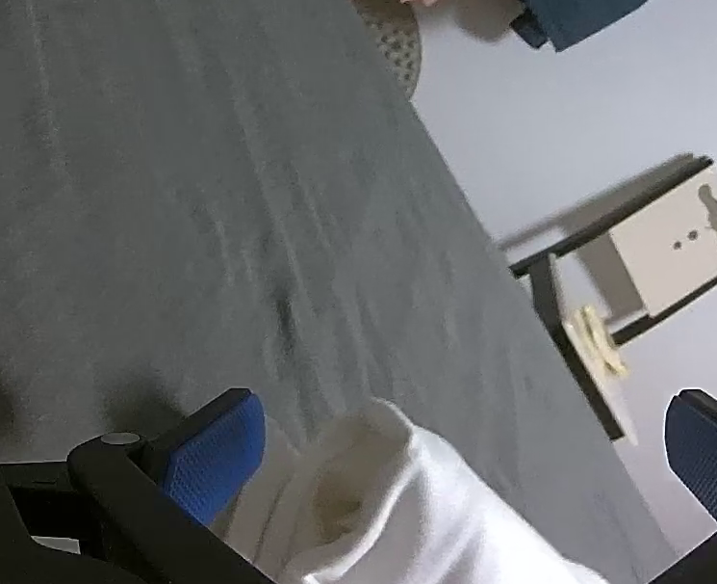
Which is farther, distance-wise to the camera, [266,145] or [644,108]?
[644,108]

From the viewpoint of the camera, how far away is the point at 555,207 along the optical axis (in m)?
1.942

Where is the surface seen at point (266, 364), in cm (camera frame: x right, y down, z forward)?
(-3.8, 2.9, 29.4)

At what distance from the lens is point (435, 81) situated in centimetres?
181.5

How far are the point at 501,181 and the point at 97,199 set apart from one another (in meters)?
1.769

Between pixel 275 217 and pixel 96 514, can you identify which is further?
pixel 275 217

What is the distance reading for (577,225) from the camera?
1.956m

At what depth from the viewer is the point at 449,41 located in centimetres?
176.2

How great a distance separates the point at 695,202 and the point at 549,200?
41.2 cm

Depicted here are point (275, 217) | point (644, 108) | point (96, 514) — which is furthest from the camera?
point (644, 108)

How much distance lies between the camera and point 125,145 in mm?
269

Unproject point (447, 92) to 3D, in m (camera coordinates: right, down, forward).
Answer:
(0.224, -0.515, 1.827)

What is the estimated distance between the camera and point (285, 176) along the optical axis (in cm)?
38.4

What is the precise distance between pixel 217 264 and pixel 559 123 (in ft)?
5.573

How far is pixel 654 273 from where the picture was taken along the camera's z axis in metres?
1.926

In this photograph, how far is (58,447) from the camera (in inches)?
7.35

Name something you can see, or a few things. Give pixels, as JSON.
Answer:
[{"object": "white garment", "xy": [405, 521]}]

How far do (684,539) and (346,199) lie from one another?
2521 millimetres
